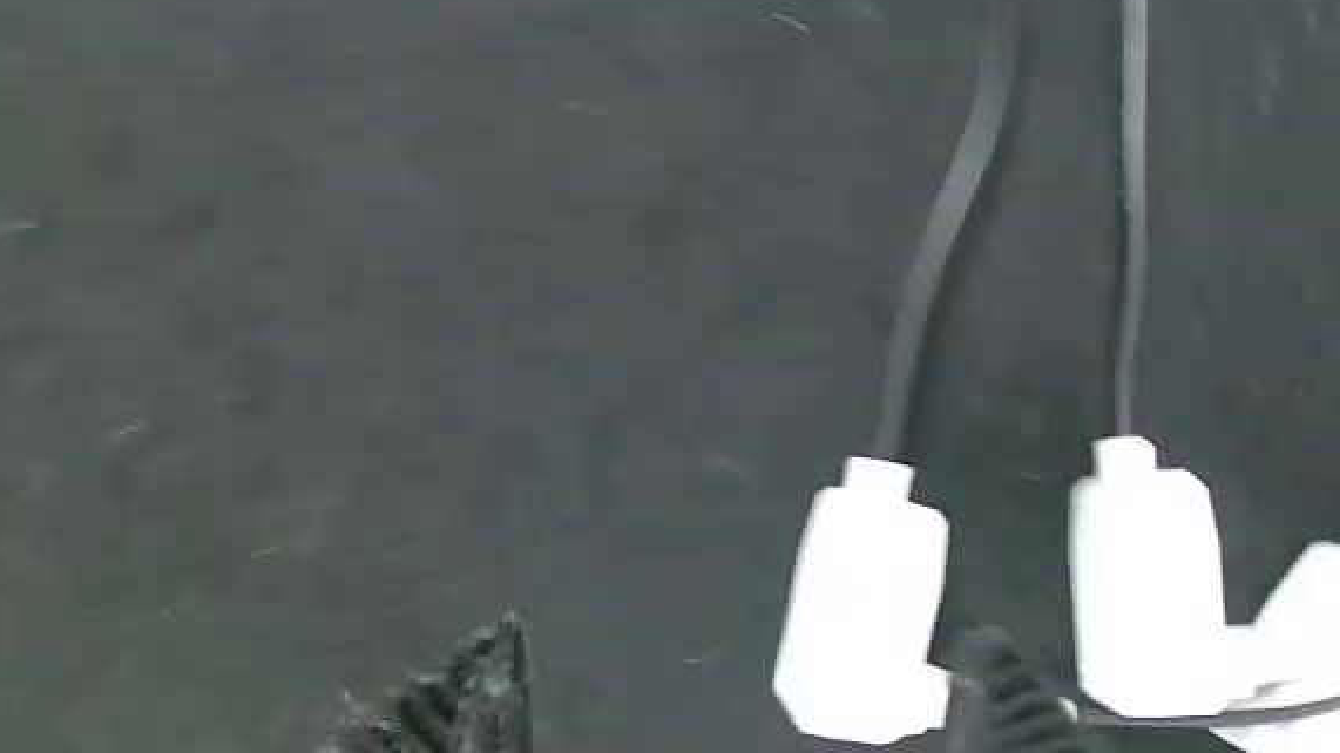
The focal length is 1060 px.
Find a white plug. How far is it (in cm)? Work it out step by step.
Pixel: (862, 611)
Endpoints: (861, 458), (861, 742)
Size in the image = 742 − 458 = 284 px
Actual size ≈ 6.0 cm
Depth = focal length × actual size ÷ size in the image = 1060 × 6.0 ÷ 284 = 22.4 cm
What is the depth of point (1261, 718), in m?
0.220
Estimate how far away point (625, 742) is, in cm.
24.2
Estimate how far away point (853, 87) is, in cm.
22.6
